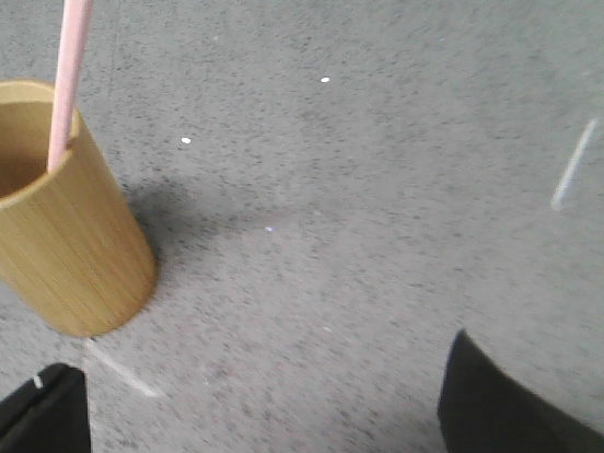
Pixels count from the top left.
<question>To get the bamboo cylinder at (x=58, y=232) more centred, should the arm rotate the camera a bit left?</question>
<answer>yes</answer>
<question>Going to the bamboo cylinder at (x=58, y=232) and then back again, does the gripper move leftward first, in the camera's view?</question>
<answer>yes</answer>
